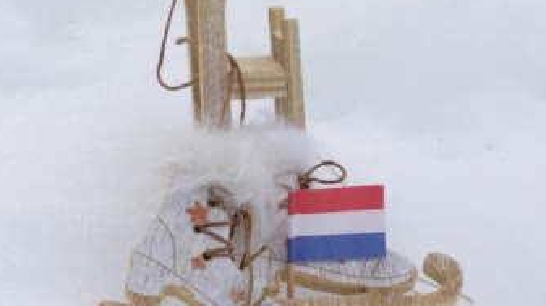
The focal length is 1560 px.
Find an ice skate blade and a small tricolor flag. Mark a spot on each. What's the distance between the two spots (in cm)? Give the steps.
Ice skate blade: at (383, 297), depth ~ 56.1 cm
Small tricolor flag: at (336, 224), depth ~ 56.8 cm
Gap across the image ~ 3.0 cm
Depth gap = 56.8 - 56.1 = 0.7 cm
Straight-line distance = sqrt(gap across the image**2 + depth gap**2) = sqrt(3.0**2 + 0.7**2) = 3.1 cm
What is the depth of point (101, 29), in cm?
77.3
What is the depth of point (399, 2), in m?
0.760
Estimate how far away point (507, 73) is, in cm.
73.1
